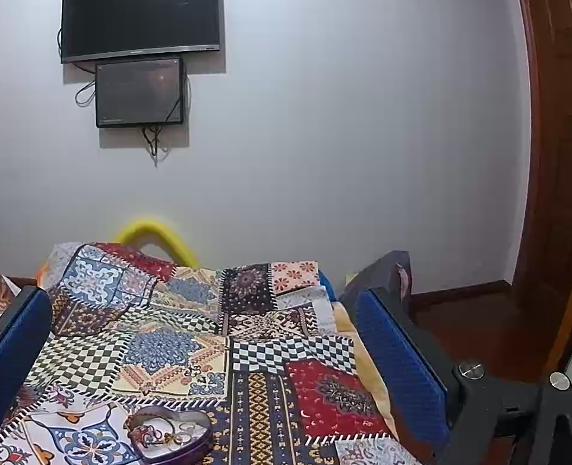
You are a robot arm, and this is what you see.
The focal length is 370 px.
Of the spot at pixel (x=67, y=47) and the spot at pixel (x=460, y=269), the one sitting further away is the spot at pixel (x=460, y=269).
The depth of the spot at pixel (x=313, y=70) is 5.0 ft.
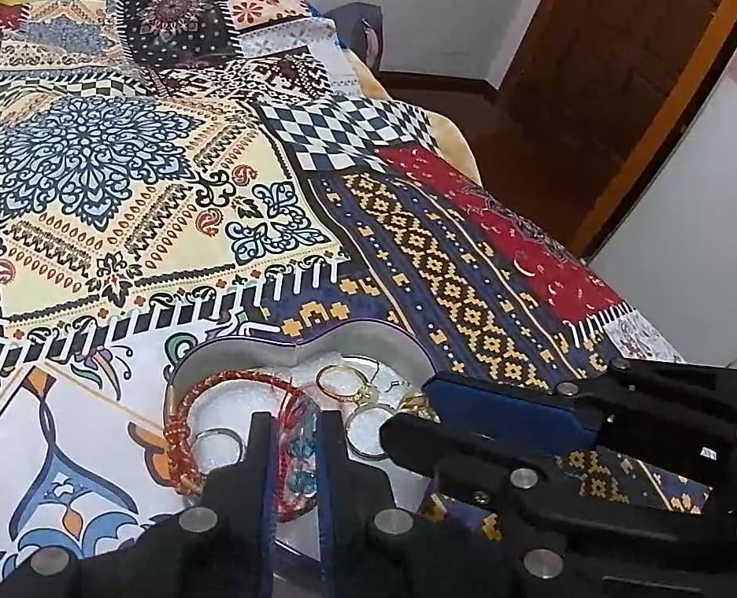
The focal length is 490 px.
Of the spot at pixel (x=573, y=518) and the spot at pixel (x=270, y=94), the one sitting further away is the spot at pixel (x=270, y=94).
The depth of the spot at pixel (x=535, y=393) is 0.5 ft.
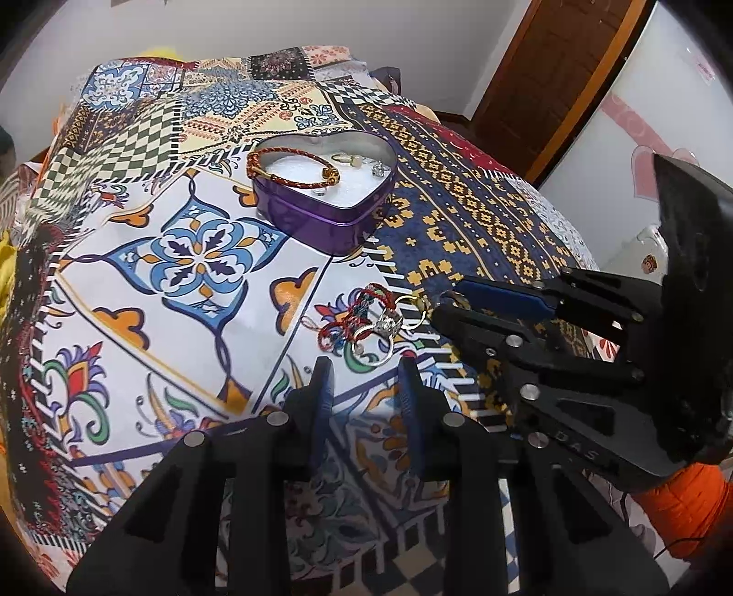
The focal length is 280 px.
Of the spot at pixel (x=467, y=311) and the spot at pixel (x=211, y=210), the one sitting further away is the spot at pixel (x=211, y=210).
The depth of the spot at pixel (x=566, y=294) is 0.4 ft.
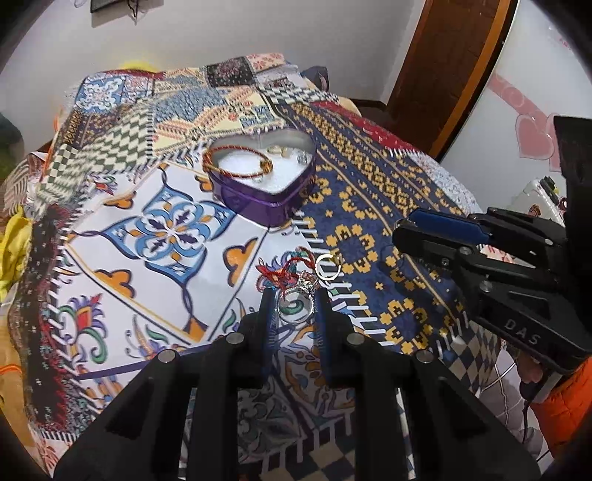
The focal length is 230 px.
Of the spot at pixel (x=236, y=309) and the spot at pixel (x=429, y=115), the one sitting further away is the spot at pixel (x=429, y=115).
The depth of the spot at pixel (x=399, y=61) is 4.7 ft.
